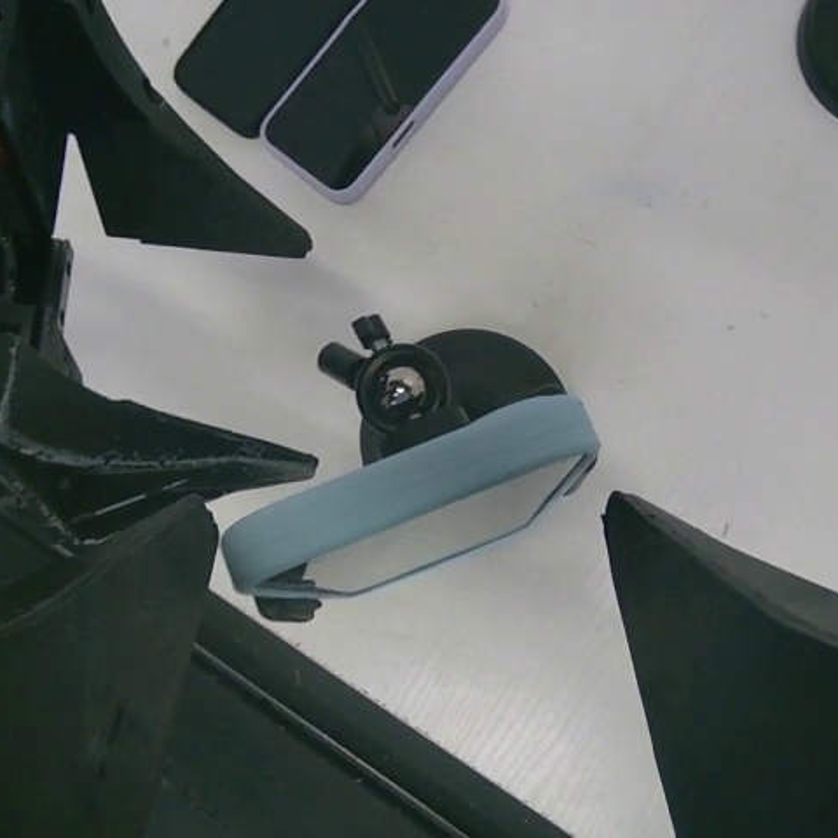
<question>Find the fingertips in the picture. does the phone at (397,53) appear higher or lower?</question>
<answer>The phone at (397,53) is higher in the picture.</answer>
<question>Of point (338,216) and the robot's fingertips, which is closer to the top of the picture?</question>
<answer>Point (338,216) is closer to the top edge than the robot's fingertips.</answer>
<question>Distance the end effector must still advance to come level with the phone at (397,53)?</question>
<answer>Around 12.9 inches forward.</answer>
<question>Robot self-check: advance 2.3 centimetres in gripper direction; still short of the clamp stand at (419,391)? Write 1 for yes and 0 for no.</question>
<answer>1</answer>
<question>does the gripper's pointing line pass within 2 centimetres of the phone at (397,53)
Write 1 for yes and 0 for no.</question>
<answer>0</answer>
